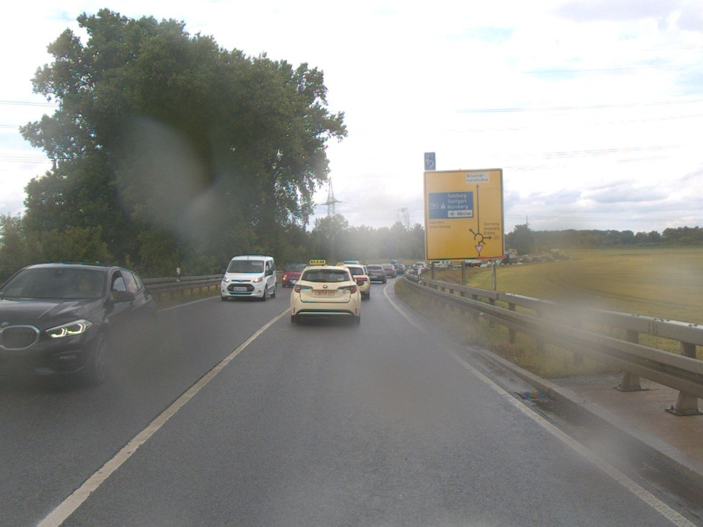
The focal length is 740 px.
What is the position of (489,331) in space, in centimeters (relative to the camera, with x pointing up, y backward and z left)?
(-133, -1535, -285)

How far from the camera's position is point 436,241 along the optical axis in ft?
127

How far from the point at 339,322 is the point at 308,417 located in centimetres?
1132

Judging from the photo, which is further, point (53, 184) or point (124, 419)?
point (53, 184)

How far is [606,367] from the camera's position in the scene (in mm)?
9708

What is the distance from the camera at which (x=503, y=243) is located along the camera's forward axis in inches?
1515

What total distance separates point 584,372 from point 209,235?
63.7 metres

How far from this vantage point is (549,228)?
37.9 metres

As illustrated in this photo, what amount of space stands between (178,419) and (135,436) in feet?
2.95

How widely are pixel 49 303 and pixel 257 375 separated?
278 centimetres

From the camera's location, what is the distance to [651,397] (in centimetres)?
793

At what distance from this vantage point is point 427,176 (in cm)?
3862

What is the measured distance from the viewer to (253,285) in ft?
98.2

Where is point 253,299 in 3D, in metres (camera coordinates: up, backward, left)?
(-1.38, -29.74, 3.94)

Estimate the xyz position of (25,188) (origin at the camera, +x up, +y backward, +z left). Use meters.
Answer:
(7.13, -73.45, 32.48)

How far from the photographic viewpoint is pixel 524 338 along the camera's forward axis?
14299 mm

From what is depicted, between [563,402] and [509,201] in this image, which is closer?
[563,402]

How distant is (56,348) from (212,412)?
2729 millimetres

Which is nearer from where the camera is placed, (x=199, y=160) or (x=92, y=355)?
(x=92, y=355)

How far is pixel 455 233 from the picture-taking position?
38625 millimetres

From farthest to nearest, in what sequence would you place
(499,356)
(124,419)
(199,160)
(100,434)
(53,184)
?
(53,184) > (199,160) > (499,356) > (124,419) > (100,434)

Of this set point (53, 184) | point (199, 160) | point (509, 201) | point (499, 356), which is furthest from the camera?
point (53, 184)

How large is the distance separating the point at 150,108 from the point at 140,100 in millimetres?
2441
